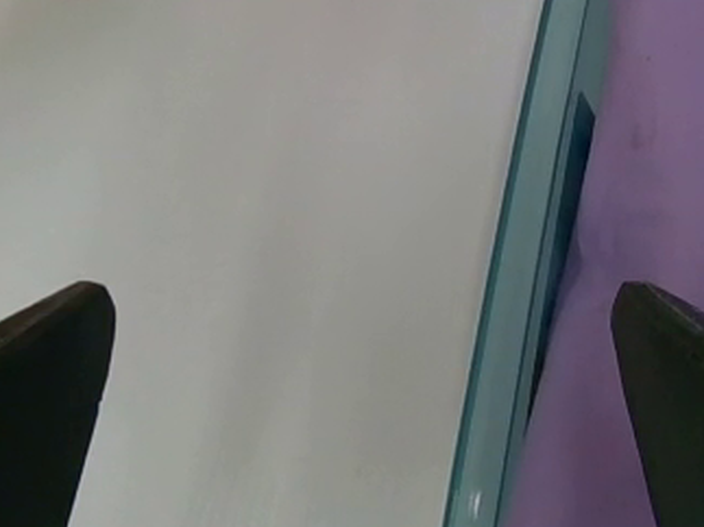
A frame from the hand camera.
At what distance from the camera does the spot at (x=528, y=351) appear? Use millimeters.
241 mm
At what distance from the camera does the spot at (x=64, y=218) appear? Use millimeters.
409 mm
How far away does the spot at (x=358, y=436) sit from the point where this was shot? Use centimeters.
33.0 cm
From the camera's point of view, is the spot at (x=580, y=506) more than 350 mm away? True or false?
False
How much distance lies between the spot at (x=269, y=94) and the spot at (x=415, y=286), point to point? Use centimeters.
12.0 cm
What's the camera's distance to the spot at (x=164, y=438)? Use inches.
14.0 in
